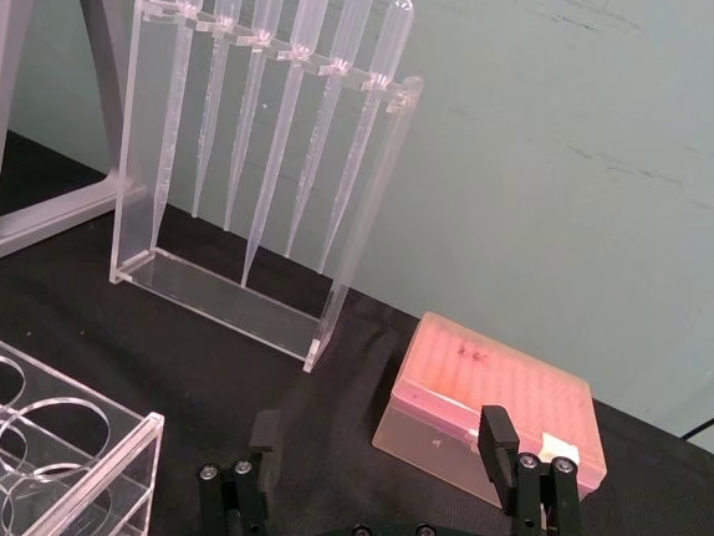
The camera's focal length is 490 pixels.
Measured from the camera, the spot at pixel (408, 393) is 0.27 metres away.
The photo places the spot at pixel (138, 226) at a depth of 0.33 metres.
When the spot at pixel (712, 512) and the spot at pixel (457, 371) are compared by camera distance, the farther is the spot at pixel (712, 512).
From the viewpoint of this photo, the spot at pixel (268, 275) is 0.40 metres away.
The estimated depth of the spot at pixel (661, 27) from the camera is 0.52 metres.
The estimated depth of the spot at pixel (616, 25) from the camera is 0.53 metres.
